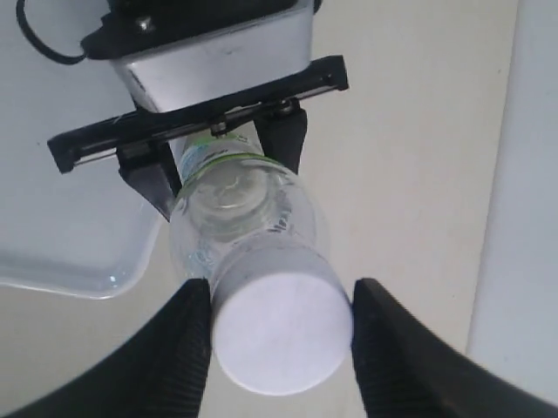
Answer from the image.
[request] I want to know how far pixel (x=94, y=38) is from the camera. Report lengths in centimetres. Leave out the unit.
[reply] 14.8
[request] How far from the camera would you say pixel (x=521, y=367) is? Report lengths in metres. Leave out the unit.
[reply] 0.410
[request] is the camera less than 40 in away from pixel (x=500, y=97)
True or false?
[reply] True
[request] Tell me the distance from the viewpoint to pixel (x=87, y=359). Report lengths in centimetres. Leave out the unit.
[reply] 32.7
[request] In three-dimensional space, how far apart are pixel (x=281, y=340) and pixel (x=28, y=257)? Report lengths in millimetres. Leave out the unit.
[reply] 266
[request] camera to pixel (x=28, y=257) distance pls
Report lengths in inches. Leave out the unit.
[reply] 11.9
